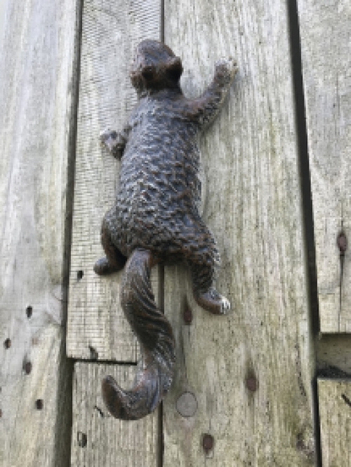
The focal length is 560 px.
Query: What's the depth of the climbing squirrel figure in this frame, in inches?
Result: 17.7 inches
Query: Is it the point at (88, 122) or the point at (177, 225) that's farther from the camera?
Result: The point at (88, 122)
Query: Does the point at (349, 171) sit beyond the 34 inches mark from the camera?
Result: No
